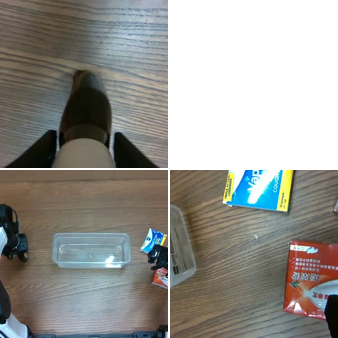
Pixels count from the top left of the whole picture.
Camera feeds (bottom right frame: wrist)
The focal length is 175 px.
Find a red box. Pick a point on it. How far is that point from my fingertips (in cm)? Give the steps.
Where the fingertips would meet: pixel (239, 304), depth: about 9.5 cm
Red box: pixel (320, 278), depth: about 19.6 cm
Ahead = object depth - fingertip depth = 19.6 - 9.5 = 10.1 cm
Right of the fingertips: about 9.0 cm
Down from the fingertips: about 0.8 cm
Straight-line distance = sqrt(ahead^2 + right^2 + down^2) = sqrt(10.1^2 + 9.0^2 + 0.8^2) = 13.6 cm
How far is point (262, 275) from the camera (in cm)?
24.3
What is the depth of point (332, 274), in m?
0.192
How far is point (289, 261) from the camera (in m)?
0.203
